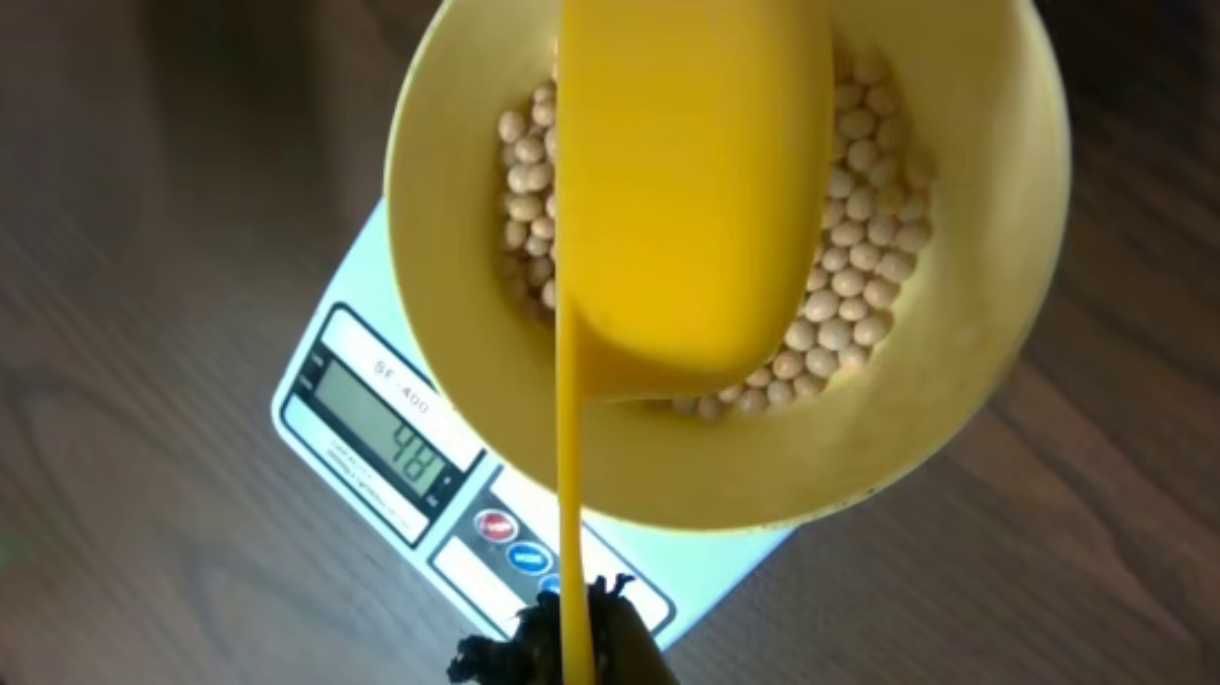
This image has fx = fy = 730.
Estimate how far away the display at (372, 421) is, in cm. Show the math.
Real size ≈ 5.1 cm
Edge pixels: (324, 375), (434, 480)
Size in the image = √((434 − 324)² + (480 − 375)²) = 152 px
Depth = focal length × real size / size in the image = 730 × 5.1 / 152 = 24.5 cm
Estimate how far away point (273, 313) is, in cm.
26.3
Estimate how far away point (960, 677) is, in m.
0.207
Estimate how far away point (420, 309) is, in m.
0.152
